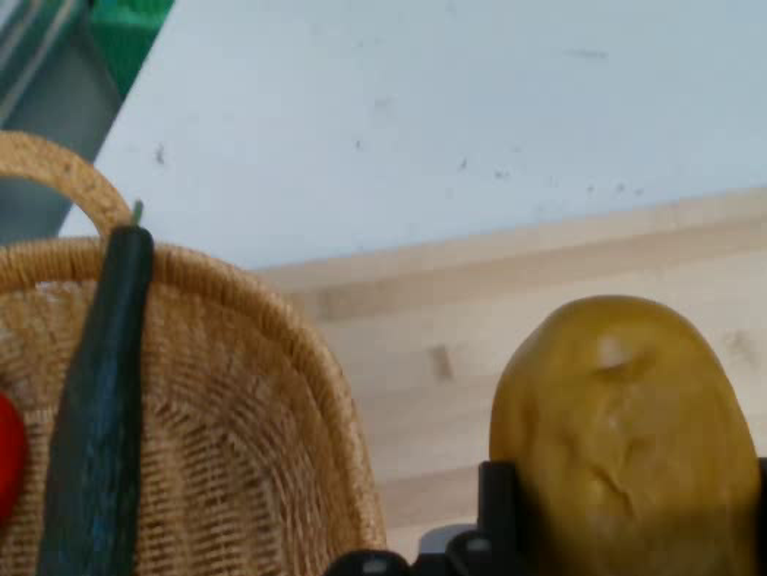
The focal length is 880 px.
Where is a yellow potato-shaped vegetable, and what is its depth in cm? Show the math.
Position in the image: (619, 421)
Endpoints: (520, 484), (756, 460)
Span in the image = sqrt((756 - 520)^2 + (484 - 460)^2) = 237 px
Physical span ≈ 4.6 cm
Depth = focal length * physical span / span in the image = 880 * 4.6 / 237 = 17.1 cm
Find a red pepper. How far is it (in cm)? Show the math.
Position in the image: (10, 424)
Endpoints: (13, 406), (13, 510)
Span in the image = 510 - 406 = 104 px
Physical span ≈ 4.5 cm
Depth = focal length * physical span / span in the image = 880 * 4.5 / 104 = 38.1 cm
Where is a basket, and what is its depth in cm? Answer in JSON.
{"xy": [258, 491], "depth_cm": 40.7}
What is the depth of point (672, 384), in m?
0.166
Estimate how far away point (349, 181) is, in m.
0.530
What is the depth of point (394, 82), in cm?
57.5
